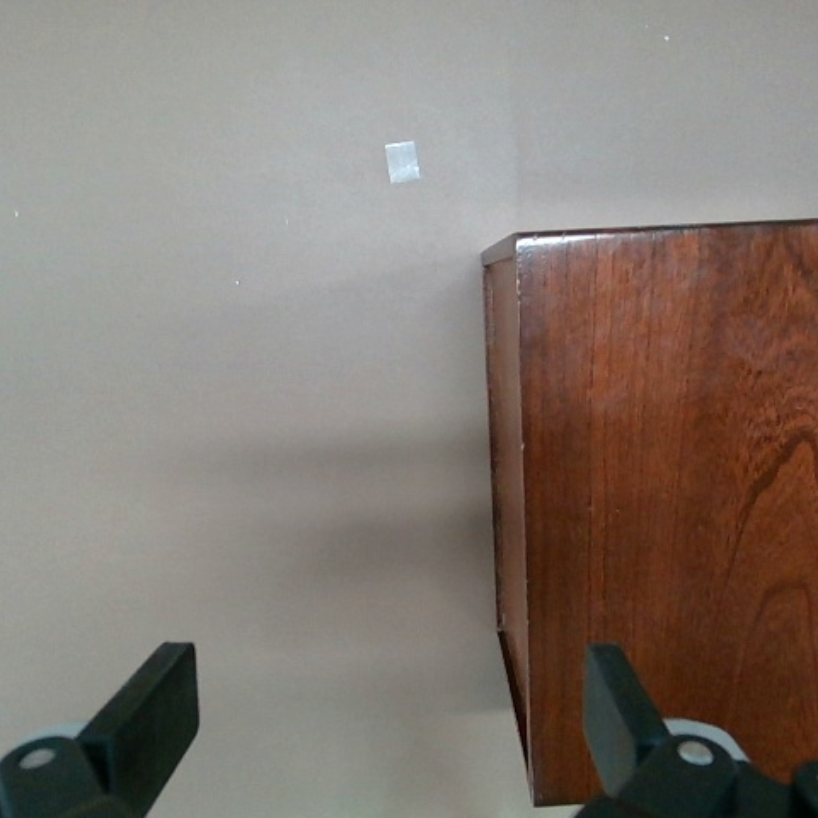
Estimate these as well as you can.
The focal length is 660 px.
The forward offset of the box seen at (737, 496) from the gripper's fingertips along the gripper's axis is 20.3 cm.
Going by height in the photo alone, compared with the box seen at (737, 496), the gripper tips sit lower.
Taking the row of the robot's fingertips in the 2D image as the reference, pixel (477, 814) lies below it.
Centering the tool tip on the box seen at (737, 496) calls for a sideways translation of 17.9 cm right.
